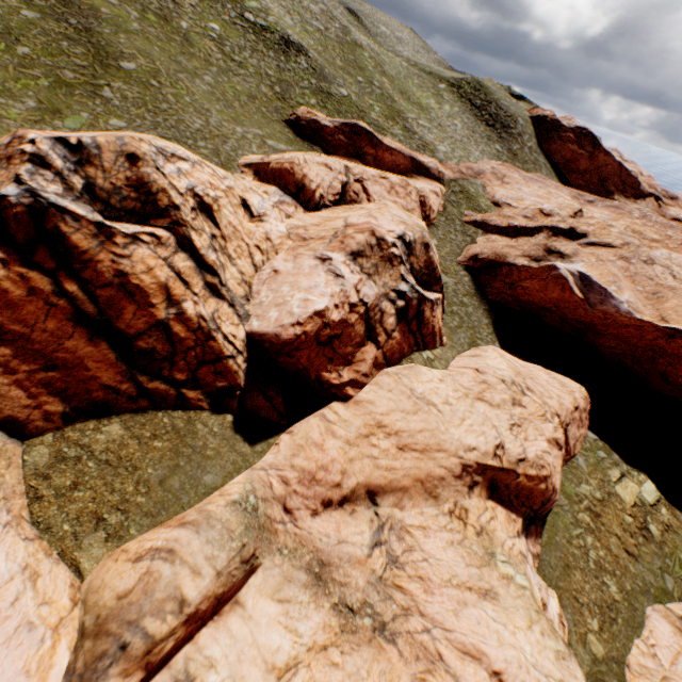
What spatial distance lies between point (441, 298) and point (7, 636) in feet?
82.8

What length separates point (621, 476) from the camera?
25328mm

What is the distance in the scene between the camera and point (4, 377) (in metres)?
12.5

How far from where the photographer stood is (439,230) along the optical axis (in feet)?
113

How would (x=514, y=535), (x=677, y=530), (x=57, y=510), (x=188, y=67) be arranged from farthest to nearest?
(x=188, y=67), (x=677, y=530), (x=514, y=535), (x=57, y=510)

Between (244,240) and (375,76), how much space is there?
42.8 metres

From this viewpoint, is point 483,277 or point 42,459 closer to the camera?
point 42,459

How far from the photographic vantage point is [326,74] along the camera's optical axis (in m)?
40.5

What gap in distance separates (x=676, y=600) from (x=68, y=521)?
33.3 m

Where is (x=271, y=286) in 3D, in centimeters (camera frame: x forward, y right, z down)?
(1978, -405, -318)

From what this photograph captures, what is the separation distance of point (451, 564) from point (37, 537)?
15.5 m

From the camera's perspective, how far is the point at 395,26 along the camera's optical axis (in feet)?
250

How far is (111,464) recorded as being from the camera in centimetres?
1364

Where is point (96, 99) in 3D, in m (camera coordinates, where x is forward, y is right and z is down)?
(23.53, -16.88, -16.66)

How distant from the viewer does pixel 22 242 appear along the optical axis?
40.6 feet

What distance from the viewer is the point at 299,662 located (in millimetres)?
11320

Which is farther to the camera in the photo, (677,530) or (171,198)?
(677,530)

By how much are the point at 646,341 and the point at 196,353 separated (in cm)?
3486

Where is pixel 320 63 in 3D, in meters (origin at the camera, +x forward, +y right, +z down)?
(40.66, -2.48, -33.10)

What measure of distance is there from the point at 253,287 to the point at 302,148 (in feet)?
66.0

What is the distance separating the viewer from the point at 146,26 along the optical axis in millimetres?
30406

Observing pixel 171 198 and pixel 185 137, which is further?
pixel 185 137

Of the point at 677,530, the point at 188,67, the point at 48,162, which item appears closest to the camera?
the point at 48,162
